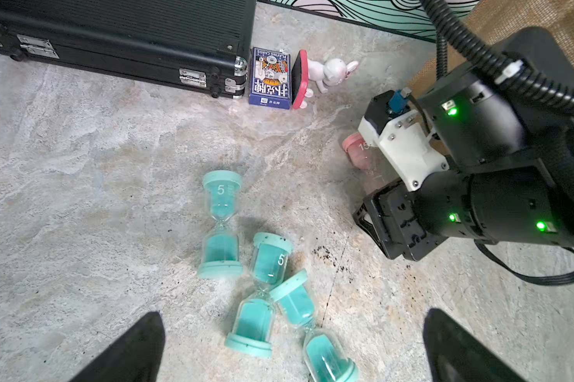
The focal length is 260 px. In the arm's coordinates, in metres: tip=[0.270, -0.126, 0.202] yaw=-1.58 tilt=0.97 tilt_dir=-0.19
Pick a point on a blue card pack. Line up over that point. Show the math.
Blue card pack: pixel (271, 63)
Spot straight below the gripper: (247, 316)
Gap right in the image ≈ 0.012 m
Gap up in the image ≈ 0.313 m
Image right, in the arm's axes = (cos(yaw), sin(yaw)) = (cos(-1.58), sin(-1.58)) = (-0.009, -1.000)
Image up, in the arm's axes = (-sin(yaw), cos(yaw)) = (1.000, -0.009)
Move = gap right · image right + gap up · image up = 0.012 · (-0.009, -1.000) + 0.313 · (1.000, -0.009) = (0.313, -0.015) m
Target = tip + move = (0.270, -0.126) + (0.313, -0.015) = (0.583, -0.141) m
Distance to move = √(0.313² + (-0.015)²) = 0.313 m
Lined up to begin with (within 0.02 m)? 0.313 ≥ 0.02, so no
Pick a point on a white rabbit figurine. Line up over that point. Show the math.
White rabbit figurine: pixel (330, 73)
Spot straight below the gripper: (247, 316)
Gap right in the image ≈ 0.099 m
Gap up in the image ≈ 0.303 m
Image right, in the arm's axes = (cos(yaw), sin(yaw)) = (cos(-1.58), sin(-1.58)) = (-0.009, -1.000)
Image up, in the arm's axes = (-sin(yaw), cos(yaw)) = (1.000, -0.009)
Move = gap right · image right + gap up · image up = 0.099 · (-0.009, -1.000) + 0.303 · (1.000, -0.009) = (0.302, -0.102) m
Target = tip + move = (0.270, -0.126) + (0.302, -0.102) = (0.572, -0.228) m
Distance to move = √(0.302² + (-0.102)²) = 0.319 m
Lined up to begin with (within 0.02 m)? 0.319 ≥ 0.02, so no
